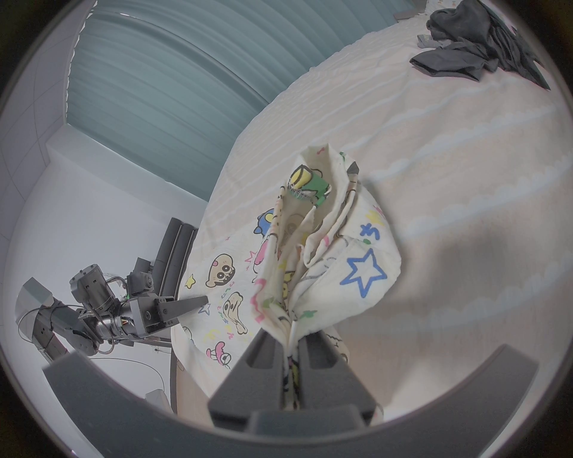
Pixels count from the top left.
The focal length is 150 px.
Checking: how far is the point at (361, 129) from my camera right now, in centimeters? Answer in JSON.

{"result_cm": 19.8}

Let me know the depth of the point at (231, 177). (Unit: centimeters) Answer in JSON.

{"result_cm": 62.1}

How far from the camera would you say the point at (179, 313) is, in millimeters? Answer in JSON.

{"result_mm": 166}

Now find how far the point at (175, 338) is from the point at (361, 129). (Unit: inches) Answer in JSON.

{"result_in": 29.3}

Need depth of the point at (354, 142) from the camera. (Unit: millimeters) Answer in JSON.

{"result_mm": 199}

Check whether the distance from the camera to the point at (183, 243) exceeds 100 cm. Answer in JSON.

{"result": true}

